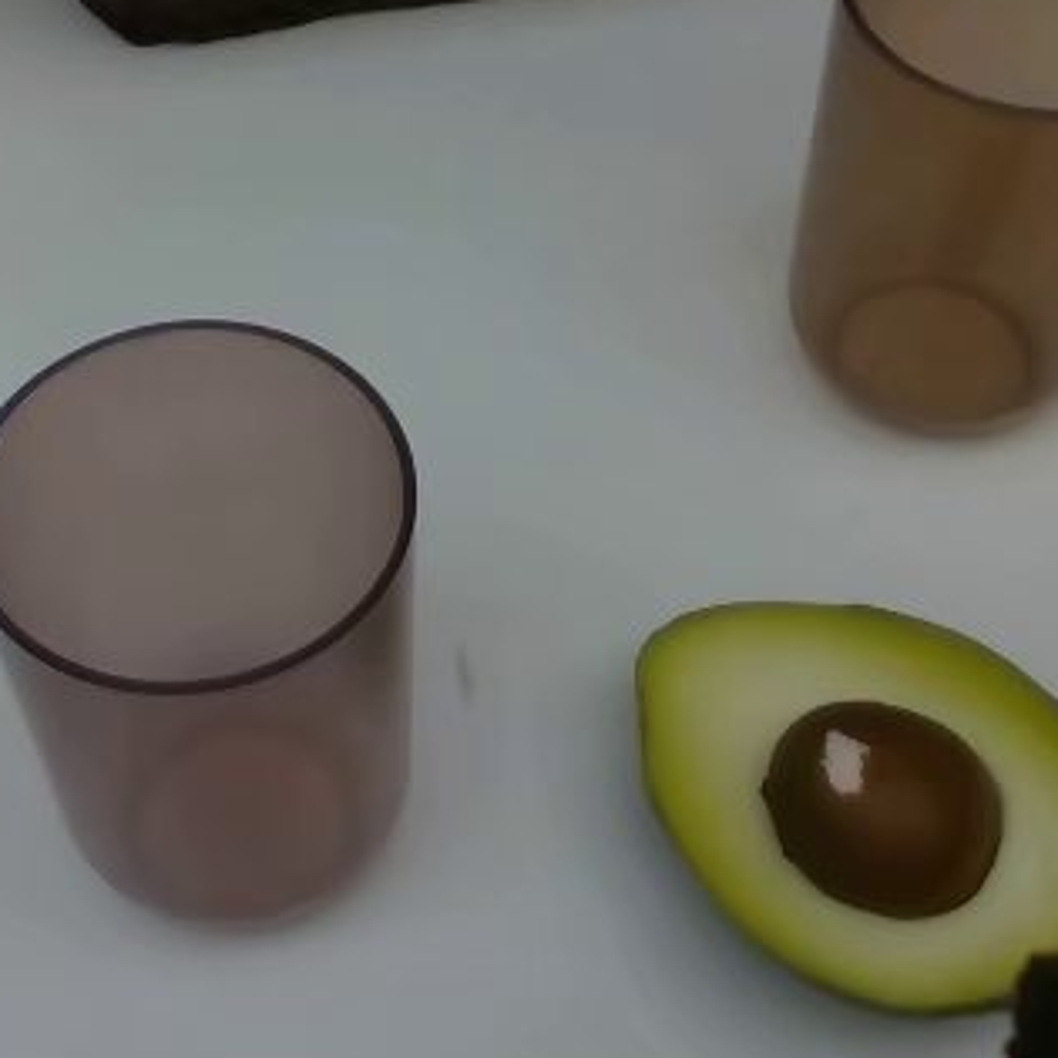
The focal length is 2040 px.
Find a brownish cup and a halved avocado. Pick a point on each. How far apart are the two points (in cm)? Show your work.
Brownish cup: pixel (186, 619), depth ≈ 39.6 cm
Halved avocado: pixel (881, 797), depth ≈ 34.1 cm
Gap across the image ≈ 12.1 cm
Depth gap = 39.6 − 34.1 = 5.5 cm
Distance = √(gap across the image² + depth gap²) = √(12.1² + 5.5²) = 13.3 cm
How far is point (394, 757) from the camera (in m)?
0.36
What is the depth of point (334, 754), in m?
0.33
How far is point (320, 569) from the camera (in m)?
0.38
